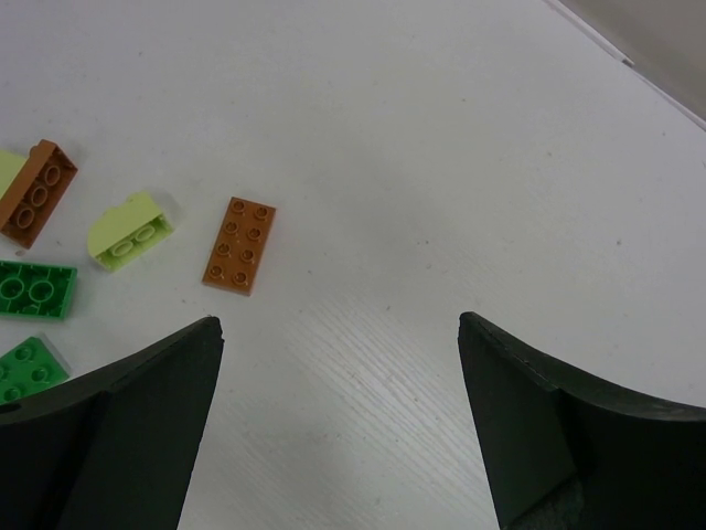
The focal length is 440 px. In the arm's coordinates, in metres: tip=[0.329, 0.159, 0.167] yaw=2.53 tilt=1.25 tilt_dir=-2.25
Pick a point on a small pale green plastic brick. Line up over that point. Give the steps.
Small pale green plastic brick: pixel (136, 225)
Where the gripper would land: (309, 378)
Offset right in the image ≈ -0.109 m
Offset up in the image ≈ 0.084 m
Image right, in the arm's axes = (cos(yaw), sin(yaw)) = (cos(2.53), sin(2.53)) = (-0.819, 0.574)
Image up, in the arm's axes = (-sin(yaw), cos(yaw)) = (-0.574, -0.819)
Move = offset right · image right + offset up · image up = -0.109 · (-0.819, 0.574) + 0.084 · (-0.574, -0.819) = (0.041, -0.131) m
New position = tip + move = (0.329, 0.159) + (0.041, -0.131) = (0.370, 0.028) m
Length of the move = √(0.041² + (-0.131)²) = 0.137 m
Lined up before the move (within 0.02 m)? 0.137 ≥ 0.02, so no
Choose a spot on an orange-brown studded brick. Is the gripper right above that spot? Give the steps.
Orange-brown studded brick: pixel (30, 199)
Where the gripper would land: (309, 378)
Offset right in the image ≈ -0.176 m
Offset up in the image ≈ 0.101 m
Image right, in the arm's axes = (cos(yaw), sin(yaw)) = (cos(2.53), sin(2.53)) = (-0.819, 0.574)
Image up, in the arm's axes = (-sin(yaw), cos(yaw)) = (-0.574, -0.819)
Move = offset right · image right + offset up · image up = -0.176 · (-0.819, 0.574) + 0.101 · (-0.574, -0.819) = (0.086, -0.184) m
New position = tip + move = (0.329, 0.159) + (0.086, -0.184) = (0.415, -0.025) m
Length of the move = √(0.086² + (-0.184)²) = 0.203 m
Lined up (within 0.02 m)? 0.203 ≥ 0.02, so no
